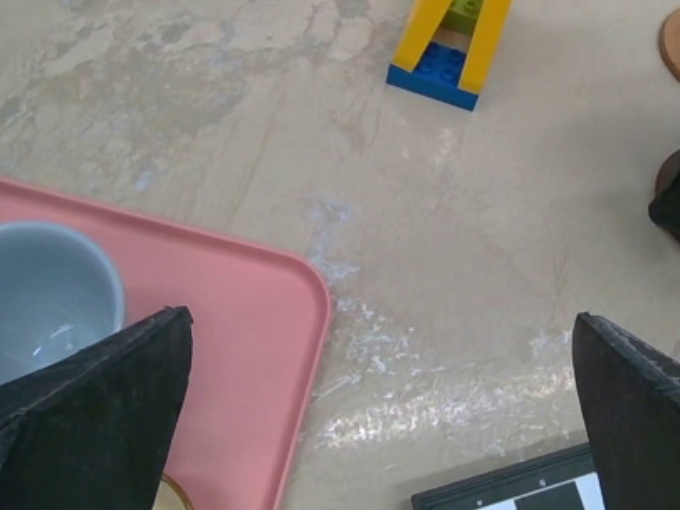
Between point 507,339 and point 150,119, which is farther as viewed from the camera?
point 150,119

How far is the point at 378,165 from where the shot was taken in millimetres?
426

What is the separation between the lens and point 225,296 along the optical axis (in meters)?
0.387

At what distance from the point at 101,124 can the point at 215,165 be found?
7.7 centimetres

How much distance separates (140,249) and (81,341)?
0.066m

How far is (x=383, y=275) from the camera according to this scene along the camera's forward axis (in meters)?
0.399

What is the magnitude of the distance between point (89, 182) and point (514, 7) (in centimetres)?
32.5

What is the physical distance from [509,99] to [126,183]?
260mm

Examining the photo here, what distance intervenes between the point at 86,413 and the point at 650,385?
0.087 m

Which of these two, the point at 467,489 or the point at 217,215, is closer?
the point at 467,489

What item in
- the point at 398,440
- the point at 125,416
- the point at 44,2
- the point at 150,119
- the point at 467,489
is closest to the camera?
the point at 125,416

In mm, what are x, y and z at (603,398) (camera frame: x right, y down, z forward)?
(50, 27, 121)

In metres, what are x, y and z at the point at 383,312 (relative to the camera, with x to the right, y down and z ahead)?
(0.027, 0.034, 0.391)

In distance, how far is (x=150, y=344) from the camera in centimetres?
13.0

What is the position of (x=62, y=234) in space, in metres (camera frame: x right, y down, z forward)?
(-0.119, -0.010, 0.298)

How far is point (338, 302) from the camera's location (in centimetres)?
39.2

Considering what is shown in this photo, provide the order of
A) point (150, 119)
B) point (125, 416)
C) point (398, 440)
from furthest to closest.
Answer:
point (150, 119) > point (398, 440) > point (125, 416)

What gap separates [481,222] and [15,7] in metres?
0.343

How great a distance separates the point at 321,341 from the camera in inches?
14.69

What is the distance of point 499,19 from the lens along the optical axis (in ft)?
1.246

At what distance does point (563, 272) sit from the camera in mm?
405

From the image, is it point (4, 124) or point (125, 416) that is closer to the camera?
point (125, 416)

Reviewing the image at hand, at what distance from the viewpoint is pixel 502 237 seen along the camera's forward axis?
41.2cm
